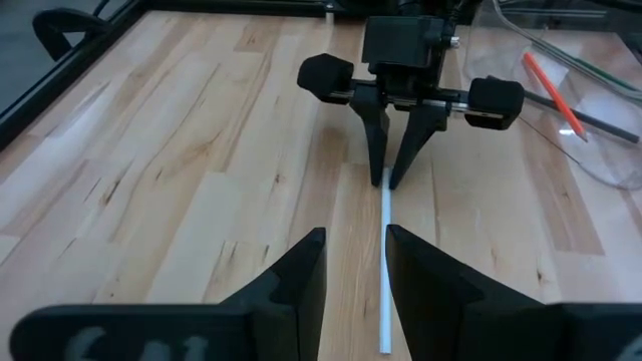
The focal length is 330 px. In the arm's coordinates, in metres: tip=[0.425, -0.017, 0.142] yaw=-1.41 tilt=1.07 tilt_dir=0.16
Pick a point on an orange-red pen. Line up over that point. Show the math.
Orange-red pen: at (529, 59)
Going straight down, the gripper lands at: (340, 354)
Error right in the picture ~ 0.257 m
Error up in the picture ~ 0.341 m
Picture right, in the arm's axes = (cos(yaw), sin(yaw)) = (cos(-1.41), sin(-1.41)) = (0.160, -0.987)
Picture up, in the arm's axes = (-sin(yaw), cos(yaw)) = (0.987, 0.160)
Move = error right * picture right + error up * picture up = 0.257 * (0.160, -0.987) + 0.341 * (0.987, 0.160) = (0.378, -0.199) m
Target = tip + move = (0.425, -0.017) + (0.378, -0.199) = (0.803, -0.216) m
Length of the move = sqrt(0.378**2 + (-0.199)**2) = 0.427 m
Lined up before the move (within 0.02 m)? 0.427 >= 0.02, so no
